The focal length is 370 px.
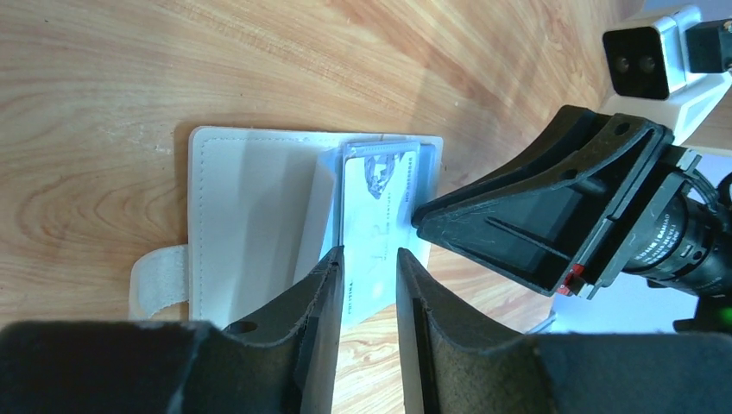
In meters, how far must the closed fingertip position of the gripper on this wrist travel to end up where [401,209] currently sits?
0.06

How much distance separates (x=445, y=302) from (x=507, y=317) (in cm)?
43.7

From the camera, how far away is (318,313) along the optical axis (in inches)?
3.24

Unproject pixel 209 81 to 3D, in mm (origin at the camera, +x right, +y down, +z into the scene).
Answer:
(-54, -43, 123)

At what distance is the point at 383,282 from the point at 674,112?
0.17 m

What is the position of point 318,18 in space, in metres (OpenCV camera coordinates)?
(-0.022, -0.078, 0.150)

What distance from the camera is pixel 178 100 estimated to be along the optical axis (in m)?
0.12

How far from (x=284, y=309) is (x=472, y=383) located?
0.05 meters

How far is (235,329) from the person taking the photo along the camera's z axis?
0.07 metres

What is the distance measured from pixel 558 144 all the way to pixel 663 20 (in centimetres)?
7.4

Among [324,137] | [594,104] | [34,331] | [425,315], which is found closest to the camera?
[34,331]

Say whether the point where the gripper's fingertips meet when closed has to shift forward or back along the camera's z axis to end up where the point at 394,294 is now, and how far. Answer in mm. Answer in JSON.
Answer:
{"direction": "forward", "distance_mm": 74}

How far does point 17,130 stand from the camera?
0.09 m

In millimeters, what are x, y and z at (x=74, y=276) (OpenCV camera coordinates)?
(-88, 19, 108)

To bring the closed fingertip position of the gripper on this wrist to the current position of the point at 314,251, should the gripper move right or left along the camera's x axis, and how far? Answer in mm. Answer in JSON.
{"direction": "left", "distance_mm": 24}

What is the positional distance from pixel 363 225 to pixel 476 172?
151 millimetres

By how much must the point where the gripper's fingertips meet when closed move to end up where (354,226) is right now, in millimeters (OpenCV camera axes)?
(-7, -10, 27)

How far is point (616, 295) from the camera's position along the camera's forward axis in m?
0.67

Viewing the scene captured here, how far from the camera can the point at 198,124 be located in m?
0.12

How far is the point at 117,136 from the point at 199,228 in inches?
1.56

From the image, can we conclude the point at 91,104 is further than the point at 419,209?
No

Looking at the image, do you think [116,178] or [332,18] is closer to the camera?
[116,178]

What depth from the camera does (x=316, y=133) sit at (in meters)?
0.16

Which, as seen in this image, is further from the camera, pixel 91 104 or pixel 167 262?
pixel 167 262

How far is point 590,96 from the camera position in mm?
519

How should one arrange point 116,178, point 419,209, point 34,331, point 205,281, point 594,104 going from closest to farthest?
1. point 34,331
2. point 116,178
3. point 205,281
4. point 419,209
5. point 594,104

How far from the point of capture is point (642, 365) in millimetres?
31
